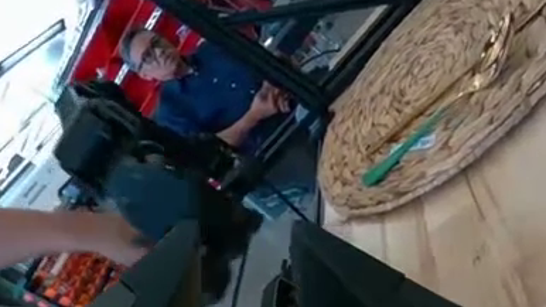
**Question:** Verify: the spot at pixel (430, 10) has smaller depth from the camera than the spot at pixel (517, 245). Format: JSON
**Answer:** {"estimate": false}

**Question:** Find the depth of the spot at pixel (37, 163). (in centimeters) Format: JSON
**Answer:** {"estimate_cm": 398.0}

**Question:** Identify whichever of the spot at pixel (24, 280) and the spot at pixel (283, 92) lies farther from the camera. Format: JSON
**Answer:** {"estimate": "spot at pixel (24, 280)"}

**Question:** distance camera the spot at pixel (6, 129)
(in centimeters) Format: JSON
**Answer:** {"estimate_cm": 372.8}

